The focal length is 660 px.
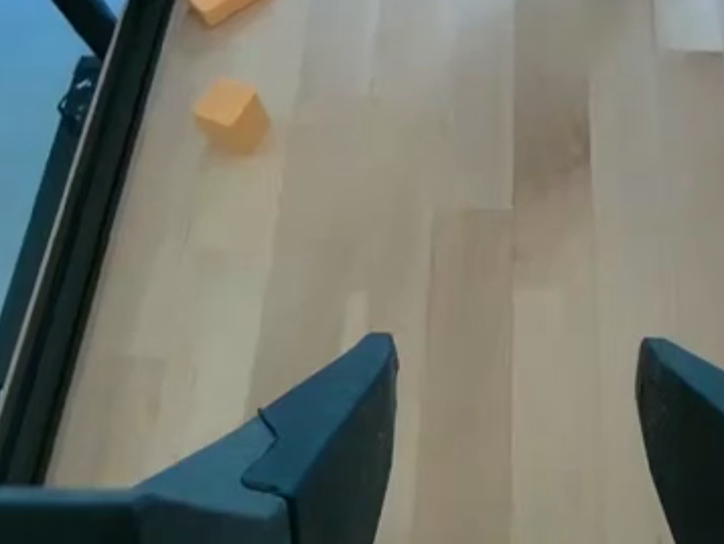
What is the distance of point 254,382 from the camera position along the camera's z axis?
375mm

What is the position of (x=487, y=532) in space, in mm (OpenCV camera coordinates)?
(63, 129, 321)

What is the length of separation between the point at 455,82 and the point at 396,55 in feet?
0.15

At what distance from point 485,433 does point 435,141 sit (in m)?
0.19

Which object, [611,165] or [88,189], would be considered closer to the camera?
[611,165]

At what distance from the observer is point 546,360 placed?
351 millimetres

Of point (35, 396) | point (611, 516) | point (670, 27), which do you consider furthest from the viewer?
point (670, 27)

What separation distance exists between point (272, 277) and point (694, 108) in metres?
0.29

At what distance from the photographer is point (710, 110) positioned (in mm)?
396

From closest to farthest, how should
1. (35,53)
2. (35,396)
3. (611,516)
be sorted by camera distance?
(611,516)
(35,396)
(35,53)

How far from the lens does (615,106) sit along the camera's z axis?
1.343ft

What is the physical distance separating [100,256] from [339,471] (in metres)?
0.38

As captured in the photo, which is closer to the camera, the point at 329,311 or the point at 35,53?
the point at 329,311

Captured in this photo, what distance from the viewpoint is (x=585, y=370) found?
34.5 centimetres

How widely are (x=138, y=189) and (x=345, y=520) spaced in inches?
15.56

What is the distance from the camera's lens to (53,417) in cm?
38.4

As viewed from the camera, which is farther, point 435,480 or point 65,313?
point 65,313

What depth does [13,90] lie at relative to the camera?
1.57 m

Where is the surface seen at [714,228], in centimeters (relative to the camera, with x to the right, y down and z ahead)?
(21.0, -2.6, 36.4)

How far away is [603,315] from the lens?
0.35 meters

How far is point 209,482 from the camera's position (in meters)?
0.06

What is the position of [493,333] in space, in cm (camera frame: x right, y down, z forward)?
(7.4, 3.5, 36.2)

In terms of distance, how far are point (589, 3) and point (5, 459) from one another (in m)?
0.46
